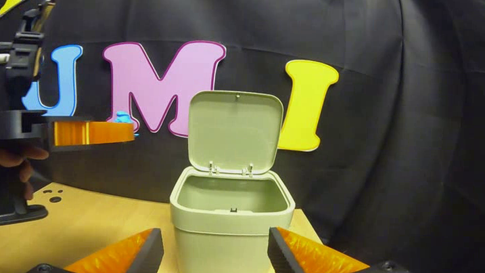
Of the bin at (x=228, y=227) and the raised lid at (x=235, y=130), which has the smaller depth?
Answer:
the bin
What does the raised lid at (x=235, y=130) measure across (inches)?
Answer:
7.5 in
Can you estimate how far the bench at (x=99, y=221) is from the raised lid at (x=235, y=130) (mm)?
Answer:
547 mm
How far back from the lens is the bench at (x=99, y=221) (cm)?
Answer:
59.4 cm
